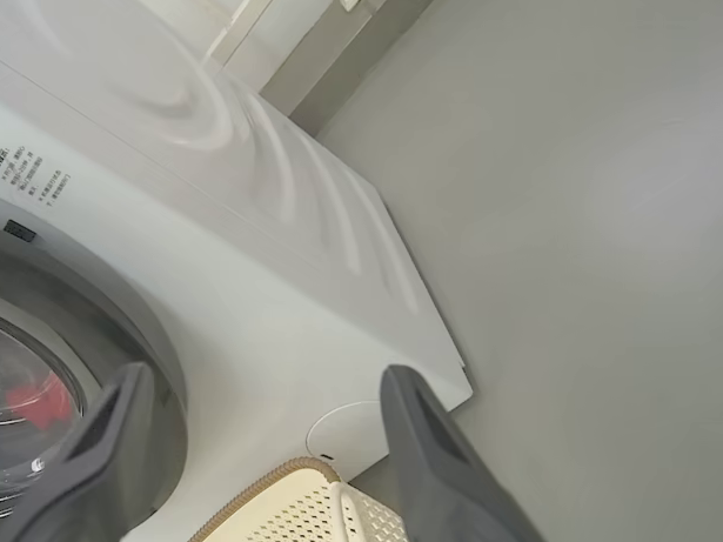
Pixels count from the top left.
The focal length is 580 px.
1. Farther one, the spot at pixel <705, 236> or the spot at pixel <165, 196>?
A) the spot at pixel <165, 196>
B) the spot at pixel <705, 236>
B)
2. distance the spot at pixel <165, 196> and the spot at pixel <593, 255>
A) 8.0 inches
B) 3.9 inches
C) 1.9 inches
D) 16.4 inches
D)
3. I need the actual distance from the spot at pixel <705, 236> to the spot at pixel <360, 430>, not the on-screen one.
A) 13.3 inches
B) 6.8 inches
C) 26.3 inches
A)
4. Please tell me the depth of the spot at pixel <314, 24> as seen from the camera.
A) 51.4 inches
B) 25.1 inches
A)
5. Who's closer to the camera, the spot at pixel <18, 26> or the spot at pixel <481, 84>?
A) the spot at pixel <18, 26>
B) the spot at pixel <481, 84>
A)
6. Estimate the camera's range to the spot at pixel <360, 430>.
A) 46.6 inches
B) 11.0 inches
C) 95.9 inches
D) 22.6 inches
D)
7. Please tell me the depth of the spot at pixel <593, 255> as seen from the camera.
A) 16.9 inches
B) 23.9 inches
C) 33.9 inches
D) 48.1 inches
B)
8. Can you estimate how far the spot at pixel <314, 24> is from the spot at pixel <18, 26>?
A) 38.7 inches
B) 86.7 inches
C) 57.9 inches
A)
